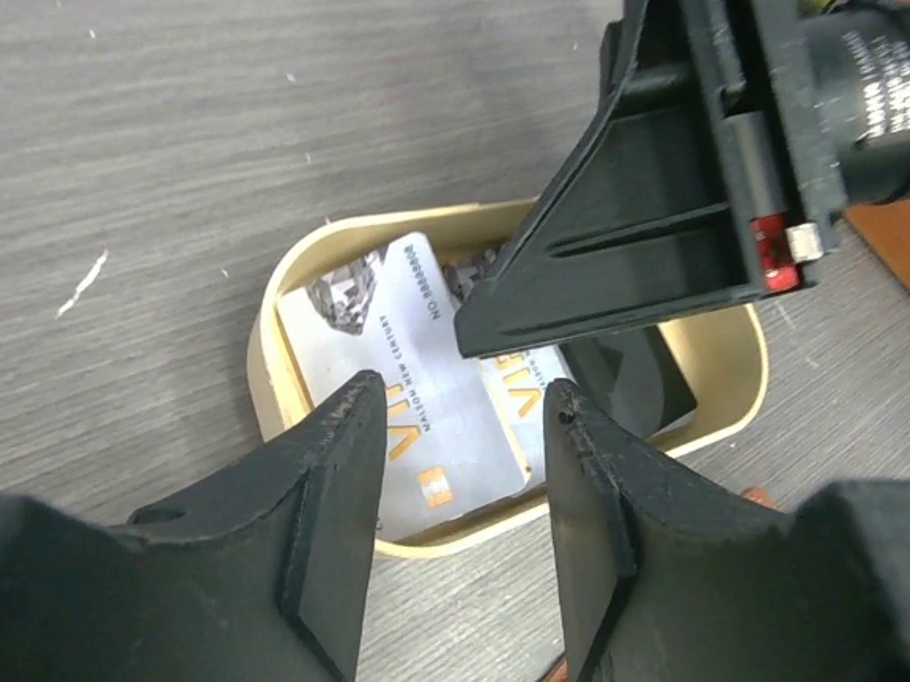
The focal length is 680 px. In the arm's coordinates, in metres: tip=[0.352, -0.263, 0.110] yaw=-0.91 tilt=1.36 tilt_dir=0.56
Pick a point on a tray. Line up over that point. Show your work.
Tray: at (717, 342)
Going straight down, the gripper lands at: (349, 474)
Offset right in the image ~ 0.139 m
Offset up in the image ~ 0.060 m
Image right, in the arm's axes = (cos(yaw), sin(yaw)) = (cos(-0.91), sin(-0.91)) = (0.614, -0.790)
Image up, in the arm's axes = (-sin(yaw), cos(yaw)) = (0.790, 0.614)
Move = offset right * image right + offset up * image up = 0.139 * (0.614, -0.790) + 0.060 * (0.790, 0.614) = (0.133, -0.073) m
New position = tip + move = (0.352, -0.263) + (0.133, -0.073) = (0.485, -0.336) m
Length of the move = sqrt(0.133**2 + (-0.073)**2) = 0.152 m
Lined up already (within 0.02 m)? 0.152 >= 0.02, so no
